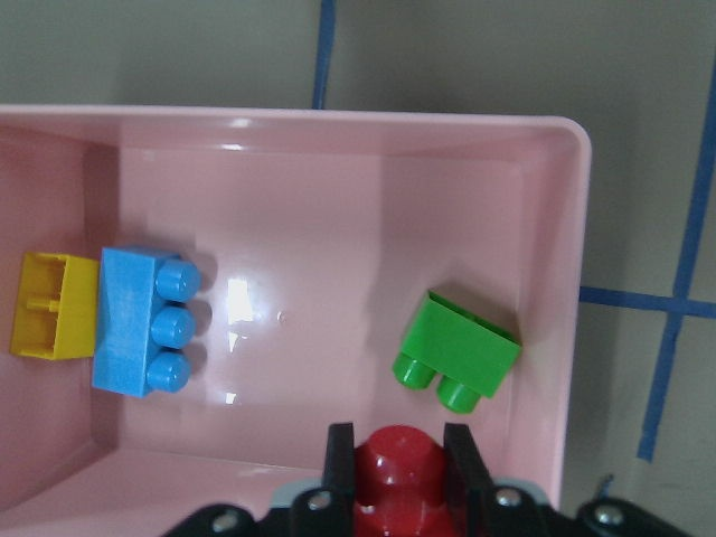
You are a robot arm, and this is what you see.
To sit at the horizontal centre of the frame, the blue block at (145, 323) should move right.
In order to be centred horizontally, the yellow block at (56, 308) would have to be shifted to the right.
